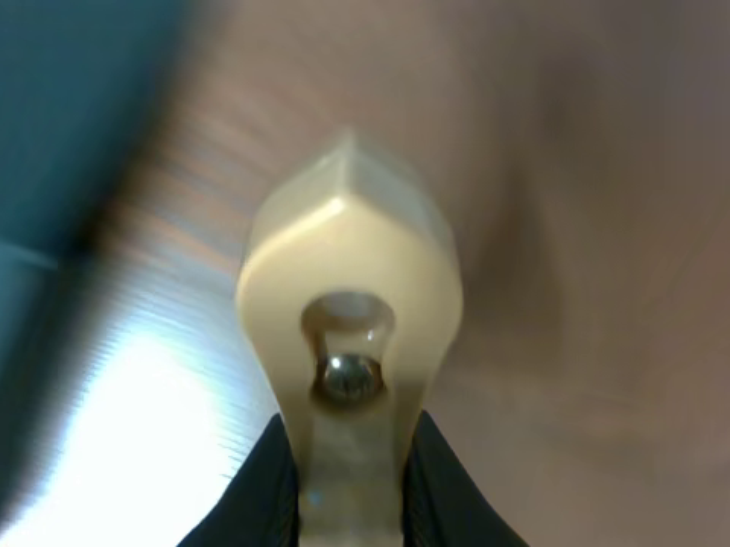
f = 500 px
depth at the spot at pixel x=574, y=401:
306 mm.
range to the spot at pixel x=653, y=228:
302 mm.
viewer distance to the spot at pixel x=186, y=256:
280 mm.
